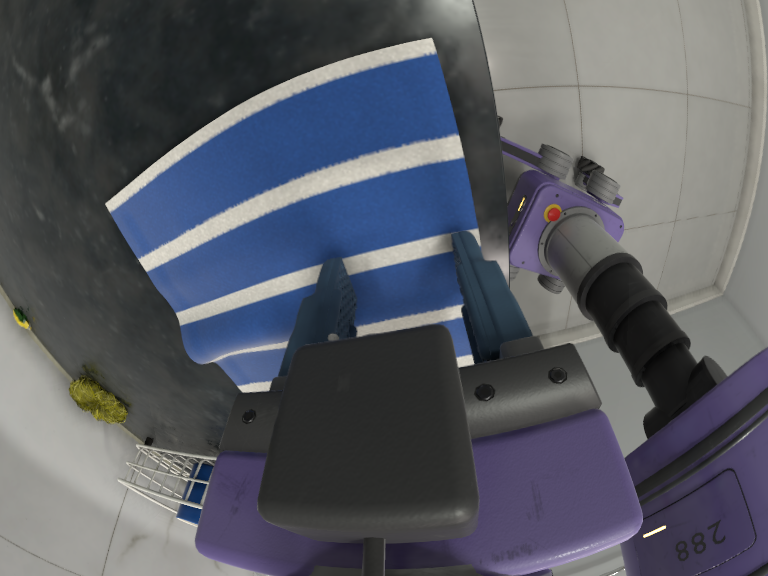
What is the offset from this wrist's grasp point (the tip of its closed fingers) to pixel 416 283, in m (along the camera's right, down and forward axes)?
(0.010, 0.008, 0.021)

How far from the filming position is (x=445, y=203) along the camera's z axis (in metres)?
0.148

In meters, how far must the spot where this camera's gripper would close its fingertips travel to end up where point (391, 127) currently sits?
0.069

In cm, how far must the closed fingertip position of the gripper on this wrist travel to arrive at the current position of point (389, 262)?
1.4

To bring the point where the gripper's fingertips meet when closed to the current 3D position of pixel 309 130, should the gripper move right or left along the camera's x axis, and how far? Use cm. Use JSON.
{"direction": "left", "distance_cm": 4.3}

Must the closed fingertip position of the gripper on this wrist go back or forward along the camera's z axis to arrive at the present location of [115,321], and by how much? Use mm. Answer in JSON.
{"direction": "forward", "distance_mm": 56}

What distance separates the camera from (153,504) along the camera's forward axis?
0.375 meters

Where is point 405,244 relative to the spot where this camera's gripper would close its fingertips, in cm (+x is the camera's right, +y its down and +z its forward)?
(0.3, -1.3, 0.5)

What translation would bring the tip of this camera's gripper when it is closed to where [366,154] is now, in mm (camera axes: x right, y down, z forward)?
(-17, -51, -23)

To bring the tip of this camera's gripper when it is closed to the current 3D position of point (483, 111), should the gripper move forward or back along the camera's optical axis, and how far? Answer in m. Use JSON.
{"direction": "back", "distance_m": 0.034}

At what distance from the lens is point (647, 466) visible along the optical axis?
21.2cm

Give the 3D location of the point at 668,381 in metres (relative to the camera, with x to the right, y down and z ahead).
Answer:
(0.412, 0.135, 0.303)

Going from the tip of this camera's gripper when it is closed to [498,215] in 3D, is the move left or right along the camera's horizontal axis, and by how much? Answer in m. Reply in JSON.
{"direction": "right", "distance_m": 0.052}

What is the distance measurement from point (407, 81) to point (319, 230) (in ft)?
0.283

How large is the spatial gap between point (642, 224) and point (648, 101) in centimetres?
54.3

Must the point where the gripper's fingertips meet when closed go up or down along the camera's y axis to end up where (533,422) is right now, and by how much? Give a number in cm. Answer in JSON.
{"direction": "down", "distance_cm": 3.8}

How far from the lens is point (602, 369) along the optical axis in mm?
1161

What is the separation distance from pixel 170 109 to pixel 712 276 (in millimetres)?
2402

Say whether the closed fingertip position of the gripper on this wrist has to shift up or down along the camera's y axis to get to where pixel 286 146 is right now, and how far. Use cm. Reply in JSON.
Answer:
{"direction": "up", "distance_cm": 5.6}

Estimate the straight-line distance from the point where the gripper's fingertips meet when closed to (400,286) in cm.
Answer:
2.4
